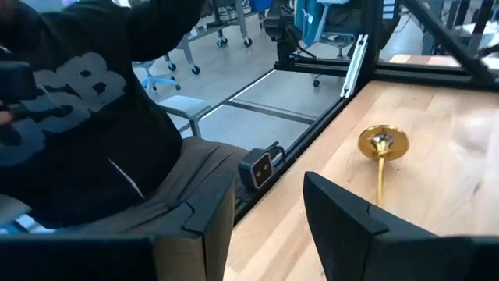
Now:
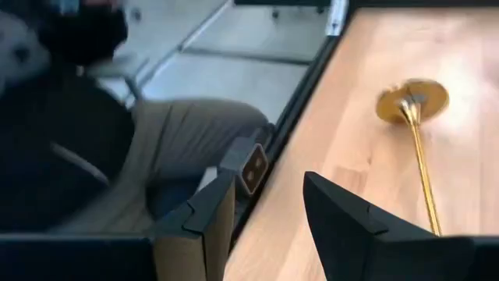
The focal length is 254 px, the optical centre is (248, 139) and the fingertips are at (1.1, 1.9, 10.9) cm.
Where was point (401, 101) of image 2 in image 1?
[374, 137]
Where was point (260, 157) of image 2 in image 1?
[267, 163]
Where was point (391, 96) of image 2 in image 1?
[368, 132]
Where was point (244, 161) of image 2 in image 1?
[255, 161]
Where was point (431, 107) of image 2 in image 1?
[398, 148]
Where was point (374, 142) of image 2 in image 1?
[355, 169]
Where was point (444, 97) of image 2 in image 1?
[407, 142]
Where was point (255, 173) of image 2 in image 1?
[262, 173]
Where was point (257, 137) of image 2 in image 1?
[268, 151]
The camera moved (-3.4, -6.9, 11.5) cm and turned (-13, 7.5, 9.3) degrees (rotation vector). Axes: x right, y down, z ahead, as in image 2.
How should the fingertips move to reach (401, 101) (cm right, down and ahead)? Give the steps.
Same point in image 1: (374, 137)
Lens distortion: small
Without the rotation = (374, 137) rotated by (13, -7.5, -9.3) degrees = (332, 62)
Shift in x = 332 − 401 = -69 px
Pixels from centre = 332 − 248 = 84 px
Depth = (focal length × move right − pixels from centre × move ahead) / shift = (254 × (-3.4) − 84 × 11.5) / (-69) = (-863.6 − 966) / (-69) = -1829.6 / (-69) = 26.5 cm
Right of the camera ≈ 16.1 cm
Down from the camera ≈ -3.9 cm
From the fingertips = (right, down, depth) − fingertips = (16.1, -3.9, 26.5) − (1.1, 1.9, 10.9) = (15.0, -5.8, 15.6) cm
Would closing now pinch that exact spot? no
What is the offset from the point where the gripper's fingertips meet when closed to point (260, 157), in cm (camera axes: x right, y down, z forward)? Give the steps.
Same point in image 1: (267, 163)
Lens distortion: small
Without the rotation = (267, 163) rotated by (13, -7.5, -9.3) degrees = (233, 105)
Shift in y = 105 − 157 = -52 px
Pixels from centre = 105 − 139 = -34 px
Depth = (focal length × move down − pixels from centre × move ahead) / shift = (254 × (-6.9) − (-34) × 11.5) / (-52) = (-1752.6 − (-391)) / (-52) = -1361.6 / (-52) = 26.2 cm
Right of the camera = (x − centre x) × depth / focal length = (260 − 248) × 26.2 / 254 = 1.2 cm
Down from the camera = (y − centre y) × depth / focal length = (157 − 139) × 26.2 / 254 = 1.9 cm
From the fingertips = (right, down, depth) − fingertips = (1.2, 1.9, 26.2) − (1.1, 1.9, 10.9) = (0.1, 0.0, 15.3) cm
Would closing now pinch that exact spot? no
